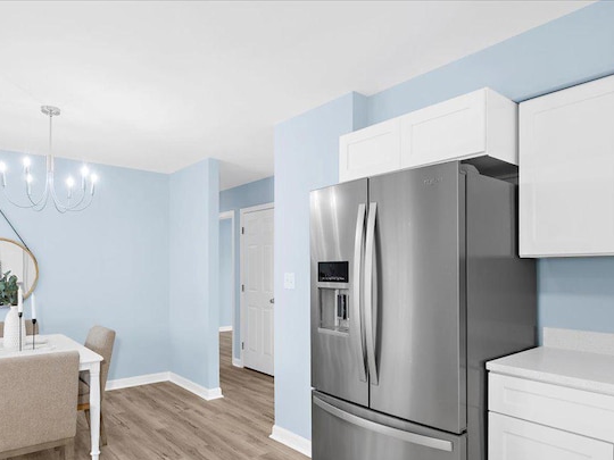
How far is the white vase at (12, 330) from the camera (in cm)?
310.4
